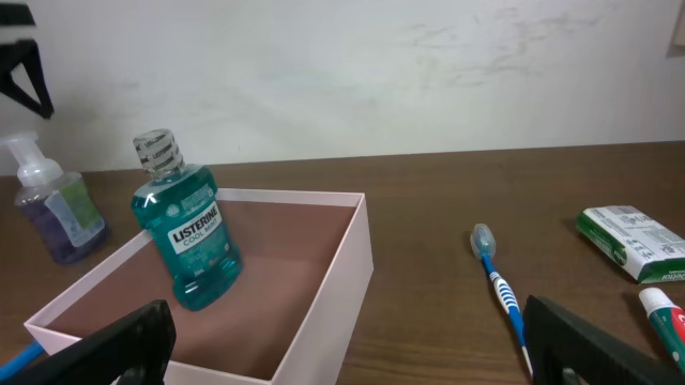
If only the left half of the picture were kept, would the box @ (640, 245) be cropped out? Yes
To turn away from the mouthwash bottle @ (174, 208), should the wrist camera pan left or right? Right
